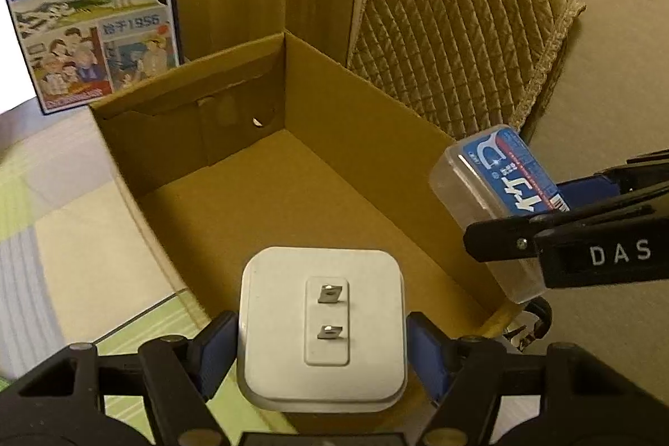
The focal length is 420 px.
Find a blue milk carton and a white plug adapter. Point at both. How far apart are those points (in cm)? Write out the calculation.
Blue milk carton: at (90, 7), depth ≈ 41.3 cm
White plug adapter: at (323, 265), depth ≈ 14.9 cm
Offset across the image ≈ 40.2 cm
Depth offset = 41.3 − 14.9 = 26.4 cm
Total distance = √(offset across the image² + depth offset²) = √(40.2² + 26.4²) = 48.1 cm
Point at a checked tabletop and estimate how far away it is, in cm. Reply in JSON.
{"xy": [23, 226], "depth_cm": 37.5}
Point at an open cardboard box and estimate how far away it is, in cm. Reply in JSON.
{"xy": [197, 142], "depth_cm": 41.4}
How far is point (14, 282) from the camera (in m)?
0.33
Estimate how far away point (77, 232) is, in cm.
37.8
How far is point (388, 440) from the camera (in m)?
0.06
